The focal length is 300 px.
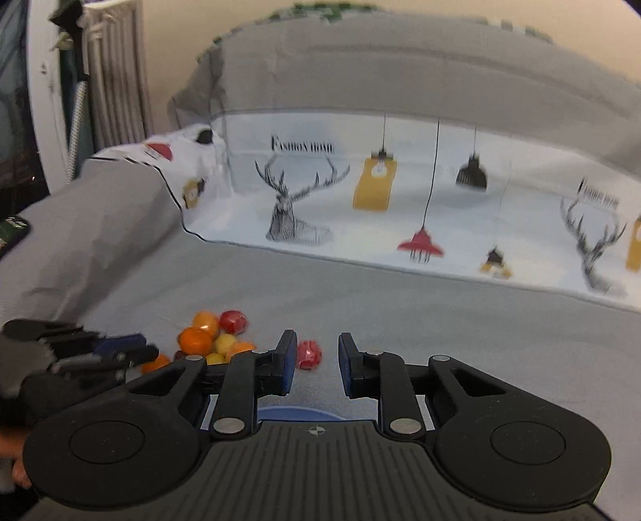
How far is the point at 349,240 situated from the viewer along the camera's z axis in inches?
20.28

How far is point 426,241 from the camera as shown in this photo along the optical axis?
0.493 metres

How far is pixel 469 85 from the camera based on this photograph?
0.406 m

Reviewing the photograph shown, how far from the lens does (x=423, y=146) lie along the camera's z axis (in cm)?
47.5

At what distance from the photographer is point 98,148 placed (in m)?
0.662

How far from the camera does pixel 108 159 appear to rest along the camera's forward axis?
44.5 cm

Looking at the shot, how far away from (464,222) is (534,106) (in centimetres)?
26.8

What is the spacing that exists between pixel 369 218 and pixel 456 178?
0.170 meters

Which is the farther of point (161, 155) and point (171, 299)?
point (161, 155)

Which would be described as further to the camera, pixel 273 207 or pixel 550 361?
pixel 273 207

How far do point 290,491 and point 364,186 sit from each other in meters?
0.514

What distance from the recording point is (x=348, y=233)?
1.717 feet

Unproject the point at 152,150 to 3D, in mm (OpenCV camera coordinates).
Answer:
(-327, -232, 486)

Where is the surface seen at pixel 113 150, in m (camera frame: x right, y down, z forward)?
(-0.409, -0.237, 0.455)

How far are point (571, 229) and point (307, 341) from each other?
1.721 ft

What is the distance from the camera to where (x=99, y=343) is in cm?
19.6

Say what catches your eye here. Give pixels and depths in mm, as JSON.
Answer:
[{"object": "cream wall", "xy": [180, 48], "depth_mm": 683}, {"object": "bed", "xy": [401, 313], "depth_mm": 377}]

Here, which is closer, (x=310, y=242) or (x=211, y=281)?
(x=211, y=281)
